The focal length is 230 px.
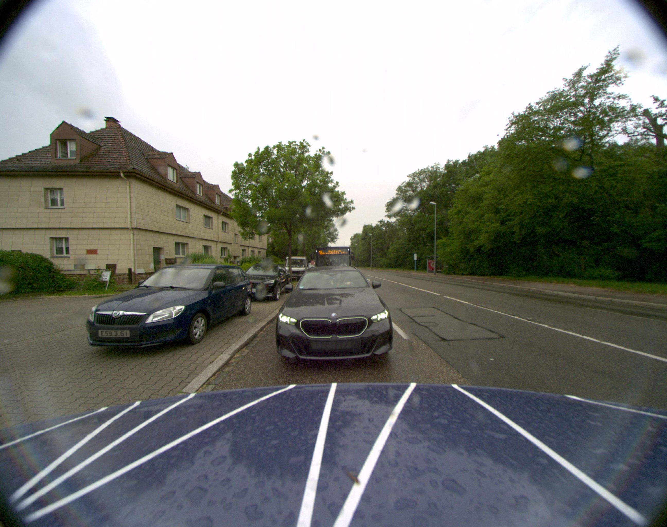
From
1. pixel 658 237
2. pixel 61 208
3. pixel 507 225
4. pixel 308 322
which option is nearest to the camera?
pixel 308 322

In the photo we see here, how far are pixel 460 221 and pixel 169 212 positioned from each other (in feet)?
96.6

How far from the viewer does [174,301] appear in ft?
13.8

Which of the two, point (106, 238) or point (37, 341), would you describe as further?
point (106, 238)

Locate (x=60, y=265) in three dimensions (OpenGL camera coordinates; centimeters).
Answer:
(-1503, 1, -1281)

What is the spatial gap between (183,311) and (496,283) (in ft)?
72.3

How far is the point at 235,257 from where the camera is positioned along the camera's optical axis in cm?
2789

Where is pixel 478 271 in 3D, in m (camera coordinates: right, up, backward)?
(17.13, -0.67, -27.88)

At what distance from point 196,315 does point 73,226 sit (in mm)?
14522

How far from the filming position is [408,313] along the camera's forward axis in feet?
25.0

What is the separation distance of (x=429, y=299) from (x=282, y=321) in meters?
8.20

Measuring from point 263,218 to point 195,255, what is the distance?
712cm

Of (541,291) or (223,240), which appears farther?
(223,240)

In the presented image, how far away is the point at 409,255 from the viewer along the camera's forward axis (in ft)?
170

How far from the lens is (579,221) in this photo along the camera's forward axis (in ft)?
48.1

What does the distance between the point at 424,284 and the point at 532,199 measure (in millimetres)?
8051

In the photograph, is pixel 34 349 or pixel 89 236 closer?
pixel 34 349

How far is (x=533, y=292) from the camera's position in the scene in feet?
45.5

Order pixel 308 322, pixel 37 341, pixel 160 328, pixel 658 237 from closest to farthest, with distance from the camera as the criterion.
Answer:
pixel 308 322 < pixel 160 328 < pixel 37 341 < pixel 658 237

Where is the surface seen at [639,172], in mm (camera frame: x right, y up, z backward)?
(16104, 4929, -12365)

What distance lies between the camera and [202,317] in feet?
14.6

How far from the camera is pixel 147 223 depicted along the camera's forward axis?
13.7 metres

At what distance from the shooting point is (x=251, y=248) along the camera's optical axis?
3313cm
